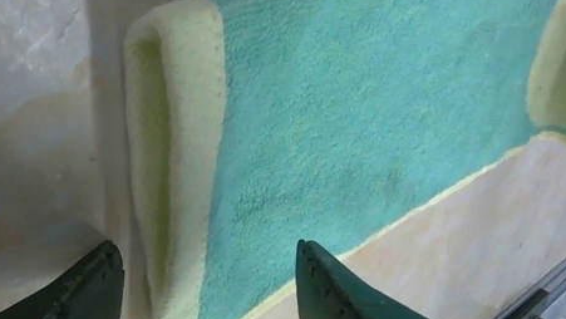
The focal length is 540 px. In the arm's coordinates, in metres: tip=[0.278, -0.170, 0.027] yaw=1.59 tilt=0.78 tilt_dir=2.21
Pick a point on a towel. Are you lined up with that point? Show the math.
Towel: pixel (344, 81)
Going straight down, the gripper lands at: (201, 251)
Error right in the picture ≈ 0.063 m
Error up in the picture ≈ 0.037 m
Picture right, in the arm's axes = (cos(yaw), sin(yaw)) = (cos(1.59), sin(1.59)) = (-0.019, 1.000)
Picture up, in the arm's axes = (-sin(yaw), cos(yaw)) = (-1.000, -0.019)
Move = error right × picture right + error up × picture up = 0.063 × (-0.019, 1.000) + 0.037 × (-1.000, -0.019) = (-0.038, 0.062) m
Goal = tip + move = (0.278, -0.170) + (-0.038, 0.062) = (0.240, -0.108) m
Distance to move = √((-0.038)² + 0.062²) = 0.073 m
Lined up (within 0.02 m)? 0.073 ≥ 0.02, so no
